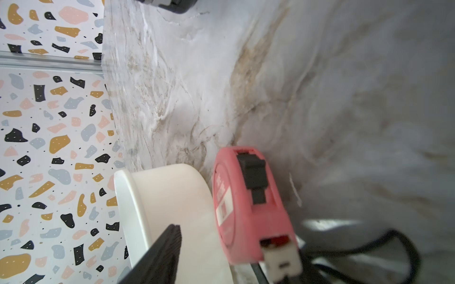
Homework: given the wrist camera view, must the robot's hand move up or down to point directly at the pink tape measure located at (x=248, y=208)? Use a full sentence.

The gripper, to aim squarely at the pink tape measure located at (x=248, y=208), must move in the image up.

